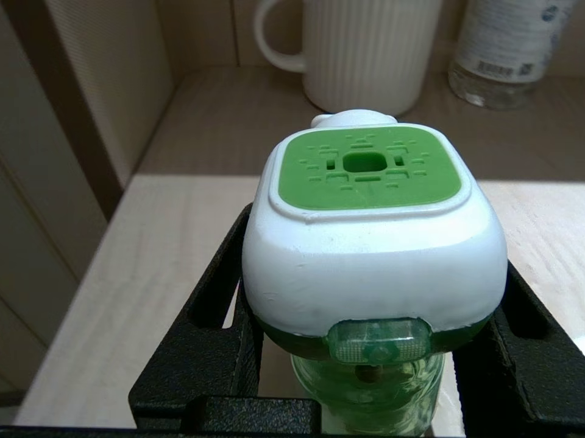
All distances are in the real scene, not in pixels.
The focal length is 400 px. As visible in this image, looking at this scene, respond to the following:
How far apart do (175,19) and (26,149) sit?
0.755 ft

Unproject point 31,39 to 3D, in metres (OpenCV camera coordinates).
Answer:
(-0.105, -0.072, 0.169)

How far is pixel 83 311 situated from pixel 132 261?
0.028 meters

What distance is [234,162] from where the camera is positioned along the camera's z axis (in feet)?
0.786

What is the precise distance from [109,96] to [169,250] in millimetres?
84

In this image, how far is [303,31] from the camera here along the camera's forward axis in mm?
267

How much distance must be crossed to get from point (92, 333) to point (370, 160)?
12.9 centimetres

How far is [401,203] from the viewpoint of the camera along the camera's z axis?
0.076 meters

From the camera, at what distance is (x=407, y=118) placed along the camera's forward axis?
0.284m

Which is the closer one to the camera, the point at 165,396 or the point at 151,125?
the point at 165,396

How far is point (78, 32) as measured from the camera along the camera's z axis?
0.179 metres

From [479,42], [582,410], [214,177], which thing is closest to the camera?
[582,410]

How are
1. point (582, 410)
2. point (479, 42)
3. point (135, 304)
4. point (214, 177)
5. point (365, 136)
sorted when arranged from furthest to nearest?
point (479, 42)
point (214, 177)
point (135, 304)
point (365, 136)
point (582, 410)

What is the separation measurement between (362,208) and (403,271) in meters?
0.014

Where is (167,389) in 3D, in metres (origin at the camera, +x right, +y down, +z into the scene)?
(-0.022, 0.030, 0.071)

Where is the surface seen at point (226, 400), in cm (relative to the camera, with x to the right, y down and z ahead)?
(-1.1, 2.9, 6.5)

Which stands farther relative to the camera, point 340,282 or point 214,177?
point 214,177

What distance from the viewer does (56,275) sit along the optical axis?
559 millimetres

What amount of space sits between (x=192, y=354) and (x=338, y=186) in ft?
0.143

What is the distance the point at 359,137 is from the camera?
97 millimetres

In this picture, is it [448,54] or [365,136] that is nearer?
[365,136]

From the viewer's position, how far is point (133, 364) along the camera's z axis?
14.8 centimetres

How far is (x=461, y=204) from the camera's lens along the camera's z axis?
0.075 m
